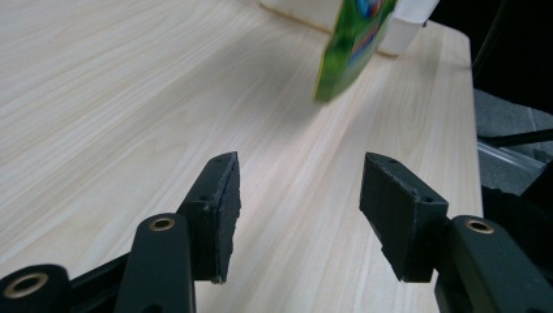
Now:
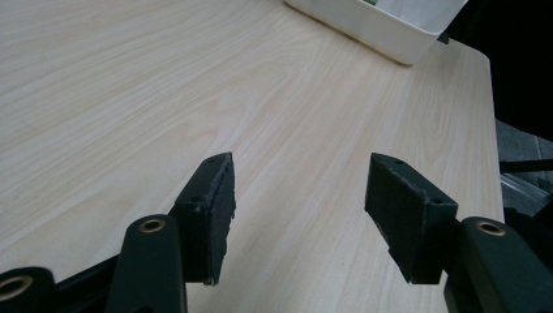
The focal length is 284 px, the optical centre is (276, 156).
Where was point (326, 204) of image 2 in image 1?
[299, 207]
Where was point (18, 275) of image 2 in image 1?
on the gripper
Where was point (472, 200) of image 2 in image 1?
[450, 188]
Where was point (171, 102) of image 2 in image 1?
[139, 118]
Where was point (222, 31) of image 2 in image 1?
[190, 38]
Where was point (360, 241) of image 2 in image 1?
[334, 243]
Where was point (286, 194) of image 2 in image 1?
[258, 202]
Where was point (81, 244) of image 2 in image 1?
hidden
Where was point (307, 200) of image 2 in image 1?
[279, 205]
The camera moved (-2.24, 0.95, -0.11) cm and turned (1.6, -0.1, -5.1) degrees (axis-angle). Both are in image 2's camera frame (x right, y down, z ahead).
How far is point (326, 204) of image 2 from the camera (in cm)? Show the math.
Match in image 1: (299, 207)
Lens distortion: small
Without the rotation = (299, 207) rotated by (-1.6, 0.1, 5.1) degrees = (295, 217)
Parallax in x = 295 - 326 = -31 px
Pixels from centre = 295 - 276 = 19 px
Depth = (focal length * move right - pixels from centre * move ahead) / parallax = (284 * (-2.24) - 19 * (-0.11)) / (-31) = (-636.16 - (-2.09)) / (-31) = -634.07 / (-31) = 20.5 cm
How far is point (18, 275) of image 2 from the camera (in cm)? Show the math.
Match in image 1: it moves with the camera, so can't triangulate
Estimated depth ≈ 5.4 cm
